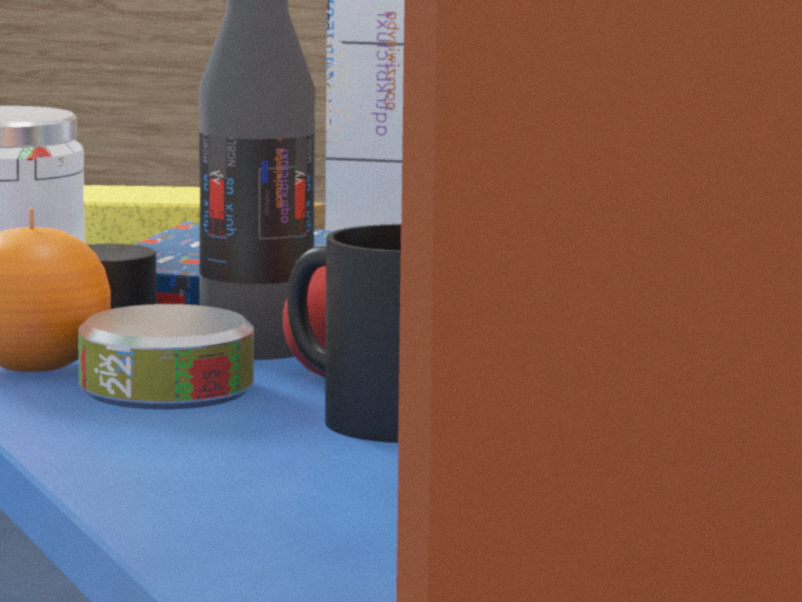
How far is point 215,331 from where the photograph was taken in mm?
1159

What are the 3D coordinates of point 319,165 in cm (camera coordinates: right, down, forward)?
(-14.2, -23.8, 424.8)

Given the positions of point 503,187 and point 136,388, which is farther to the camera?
point 136,388

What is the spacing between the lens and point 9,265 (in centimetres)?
118.8

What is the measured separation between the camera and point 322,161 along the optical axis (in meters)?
4.245

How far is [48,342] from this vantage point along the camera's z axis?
1.193m

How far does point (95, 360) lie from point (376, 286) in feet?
0.513

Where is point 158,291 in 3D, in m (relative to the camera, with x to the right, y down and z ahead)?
(-0.134, -0.005, 1.346)

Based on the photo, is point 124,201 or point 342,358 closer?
point 342,358

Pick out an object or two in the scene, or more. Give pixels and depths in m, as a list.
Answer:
- can [166,357]: 1.142 m

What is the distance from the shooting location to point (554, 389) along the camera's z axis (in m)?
0.637

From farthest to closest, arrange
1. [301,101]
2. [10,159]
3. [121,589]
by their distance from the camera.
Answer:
1. [10,159]
2. [301,101]
3. [121,589]

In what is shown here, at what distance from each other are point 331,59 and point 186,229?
0.137m

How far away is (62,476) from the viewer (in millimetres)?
1035

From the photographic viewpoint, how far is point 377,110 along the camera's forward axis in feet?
4.881

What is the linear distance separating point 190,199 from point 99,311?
1.127 ft

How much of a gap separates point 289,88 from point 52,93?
317.3 centimetres

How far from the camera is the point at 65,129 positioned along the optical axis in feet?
4.622
